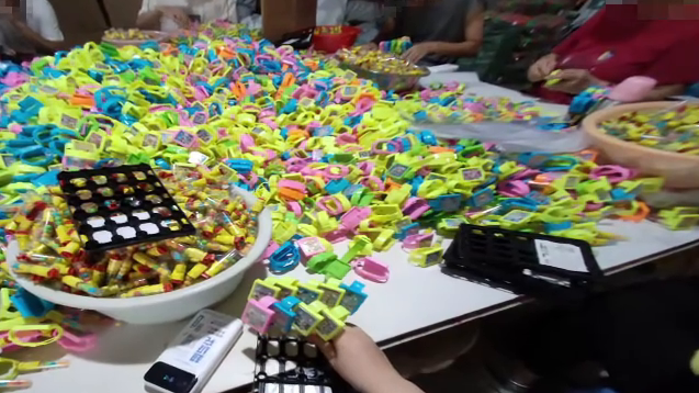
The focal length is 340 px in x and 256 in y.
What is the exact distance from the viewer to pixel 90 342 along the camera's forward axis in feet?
1.093

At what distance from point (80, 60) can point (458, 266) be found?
1.089 metres

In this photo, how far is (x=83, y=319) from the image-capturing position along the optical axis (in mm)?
355

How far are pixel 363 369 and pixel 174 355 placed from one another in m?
0.225

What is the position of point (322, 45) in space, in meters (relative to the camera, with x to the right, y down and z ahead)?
(-0.184, -1.042, 2.177)

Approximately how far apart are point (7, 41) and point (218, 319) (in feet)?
7.921

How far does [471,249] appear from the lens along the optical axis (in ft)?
1.991

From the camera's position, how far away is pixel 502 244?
624mm

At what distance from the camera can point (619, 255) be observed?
76.3 cm

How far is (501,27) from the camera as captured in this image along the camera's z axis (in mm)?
3447

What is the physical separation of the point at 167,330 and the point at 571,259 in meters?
0.615

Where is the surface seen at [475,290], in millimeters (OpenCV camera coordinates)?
(198, 204, 594)

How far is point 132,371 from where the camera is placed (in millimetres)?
326

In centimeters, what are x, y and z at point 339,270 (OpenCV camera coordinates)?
(-1.4, 16.0, 56.8)

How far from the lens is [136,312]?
1.226 feet

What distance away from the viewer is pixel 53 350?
320 millimetres

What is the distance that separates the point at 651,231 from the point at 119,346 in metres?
1.005
